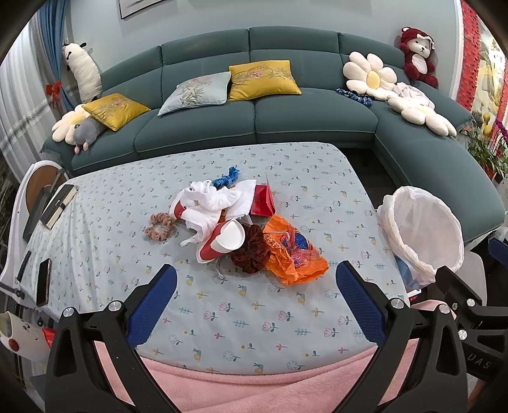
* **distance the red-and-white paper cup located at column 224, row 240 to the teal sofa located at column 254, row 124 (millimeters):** 789
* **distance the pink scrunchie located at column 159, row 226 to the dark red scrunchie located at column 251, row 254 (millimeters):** 233
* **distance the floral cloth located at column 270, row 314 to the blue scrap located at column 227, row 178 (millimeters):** 328
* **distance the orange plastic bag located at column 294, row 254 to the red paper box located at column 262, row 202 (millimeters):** 119
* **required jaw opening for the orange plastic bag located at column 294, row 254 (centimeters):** 8.5
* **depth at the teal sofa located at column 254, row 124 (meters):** 0.922
